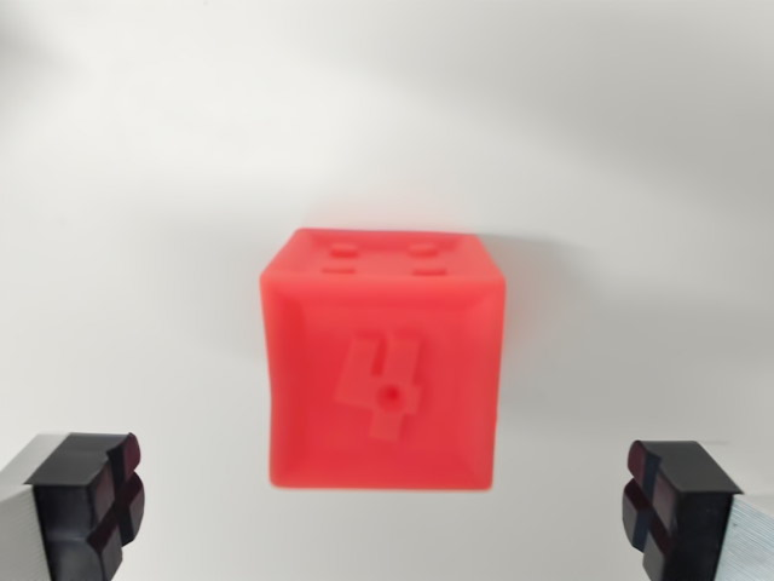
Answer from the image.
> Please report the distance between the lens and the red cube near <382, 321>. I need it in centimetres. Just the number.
14.2
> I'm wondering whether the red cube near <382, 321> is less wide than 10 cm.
yes
